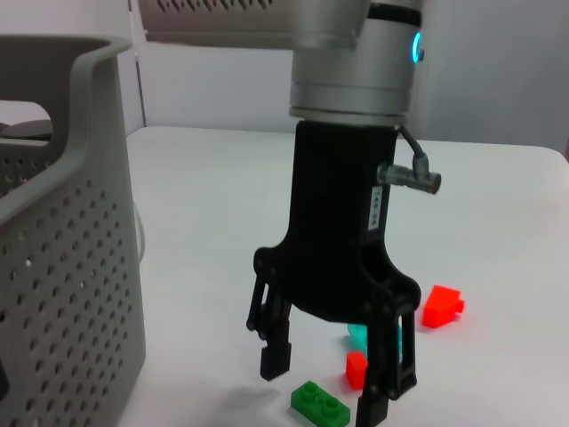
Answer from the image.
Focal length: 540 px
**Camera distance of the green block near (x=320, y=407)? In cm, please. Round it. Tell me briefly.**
Relative to the camera, the green block near (x=320, y=407) sits at a depth of 29 centimetres.

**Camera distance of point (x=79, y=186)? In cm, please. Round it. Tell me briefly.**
Relative to the camera, point (x=79, y=186) sits at a depth of 23 centimetres.

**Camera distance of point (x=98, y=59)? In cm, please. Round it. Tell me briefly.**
Relative to the camera, point (x=98, y=59) sits at a depth of 22 centimetres.

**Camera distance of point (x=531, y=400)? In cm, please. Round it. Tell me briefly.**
Relative to the camera, point (x=531, y=400) sits at a depth of 31 centimetres.

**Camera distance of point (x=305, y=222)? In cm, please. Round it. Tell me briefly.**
Relative to the camera, point (x=305, y=222) sits at a depth of 24 centimetres.

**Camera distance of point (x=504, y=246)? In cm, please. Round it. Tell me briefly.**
Relative to the camera, point (x=504, y=246) sits at a depth of 48 centimetres.

